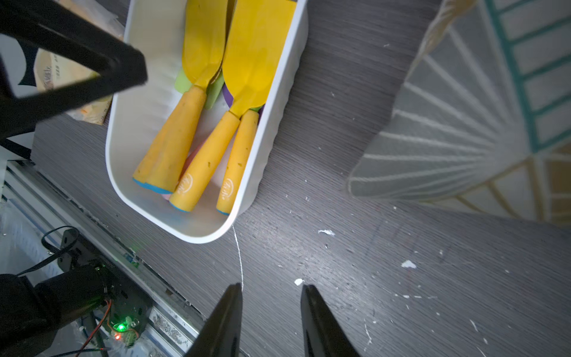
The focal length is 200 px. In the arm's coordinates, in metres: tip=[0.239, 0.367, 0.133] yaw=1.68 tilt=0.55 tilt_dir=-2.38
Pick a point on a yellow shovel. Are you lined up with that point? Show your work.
Yellow shovel: pixel (262, 17)
Going straight down, the gripper lands at: (318, 229)
Error right in the picture ≈ -0.045 m
Error up in the picture ≈ 0.182 m
Picture right, in the arm's axes = (cos(yaw), sin(yaw)) = (cos(1.68), sin(1.68)) = (-0.109, 0.994)
Picture up, in the arm's axes = (-sin(yaw), cos(yaw)) = (-0.994, -0.109)
Move = error right × picture right + error up × picture up = -0.045 × (-0.109, 0.994) + 0.182 × (-0.994, -0.109) = (-0.176, -0.065) m
New position = tip + move = (0.239, 0.367) + (-0.176, -0.065) = (0.063, 0.302) m
Distance to move = √((-0.176)² + (-0.065)²) = 0.188 m
Lined up (within 0.02 m)? 0.188 ≥ 0.02, so no
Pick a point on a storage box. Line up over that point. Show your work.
Storage box: pixel (143, 106)
Going straight down, the gripper lands at: (318, 229)
Error right in the picture ≈ -0.186 m
Error up in the picture ≈ 0.121 m
Picture right, in the arm's axes = (cos(yaw), sin(yaw)) = (cos(1.68), sin(1.68)) = (-0.109, 0.994)
Picture up, in the arm's axes = (-sin(yaw), cos(yaw)) = (-0.994, -0.109)
Move = error right × picture right + error up × picture up = -0.186 × (-0.109, 0.994) + 0.121 × (-0.994, -0.109) = (-0.100, -0.198) m
New position = tip + move = (0.239, 0.367) + (-0.100, -0.198) = (0.139, 0.169) m
Distance to move = √((-0.100)² + (-0.198)²) = 0.222 m
Lined up before moving (within 0.02 m)? 0.222 ≥ 0.02, so no
